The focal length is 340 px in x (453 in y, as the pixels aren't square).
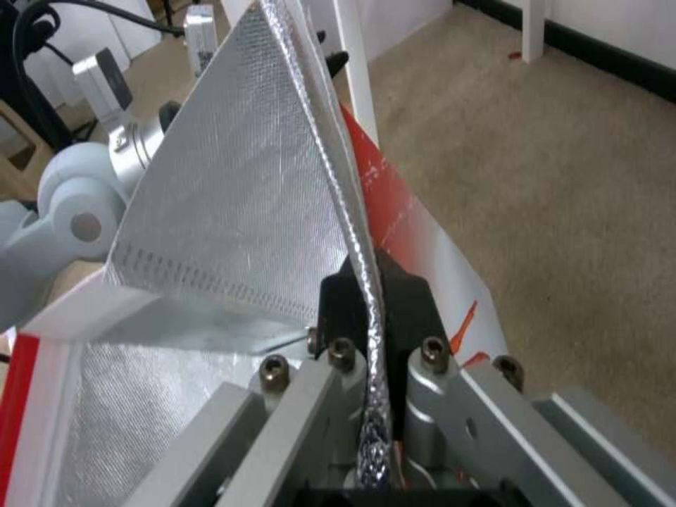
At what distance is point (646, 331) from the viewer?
21.04 inches

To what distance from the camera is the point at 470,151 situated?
2.872 ft

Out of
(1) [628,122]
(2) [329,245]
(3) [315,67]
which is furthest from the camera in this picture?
(1) [628,122]

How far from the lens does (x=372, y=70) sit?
4.136 ft

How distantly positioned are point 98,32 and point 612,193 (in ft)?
9.58

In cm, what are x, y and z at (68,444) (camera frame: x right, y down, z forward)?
(-14.5, 7.6, 18.0)

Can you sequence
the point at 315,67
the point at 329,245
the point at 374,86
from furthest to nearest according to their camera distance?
the point at 374,86 > the point at 329,245 > the point at 315,67

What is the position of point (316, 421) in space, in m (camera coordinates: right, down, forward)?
(-0.005, 0.027, 0.074)

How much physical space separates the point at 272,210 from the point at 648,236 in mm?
743

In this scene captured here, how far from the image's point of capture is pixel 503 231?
0.72 metres

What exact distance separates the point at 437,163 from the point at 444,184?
0.221ft

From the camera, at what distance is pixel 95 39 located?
2298 mm

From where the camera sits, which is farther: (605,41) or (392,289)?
(605,41)

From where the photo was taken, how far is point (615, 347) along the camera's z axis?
21.01 inches

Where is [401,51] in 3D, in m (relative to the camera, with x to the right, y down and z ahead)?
(0.227, -0.565, 1.256)

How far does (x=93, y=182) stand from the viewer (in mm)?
312

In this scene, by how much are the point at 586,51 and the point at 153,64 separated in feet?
8.12

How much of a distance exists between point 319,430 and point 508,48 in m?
1.21

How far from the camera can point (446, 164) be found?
34.65 inches

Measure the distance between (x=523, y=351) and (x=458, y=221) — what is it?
27.2 cm

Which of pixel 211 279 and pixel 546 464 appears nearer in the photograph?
pixel 546 464

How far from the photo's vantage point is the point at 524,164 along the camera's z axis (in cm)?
79.3

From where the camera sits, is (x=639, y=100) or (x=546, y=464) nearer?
(x=546, y=464)
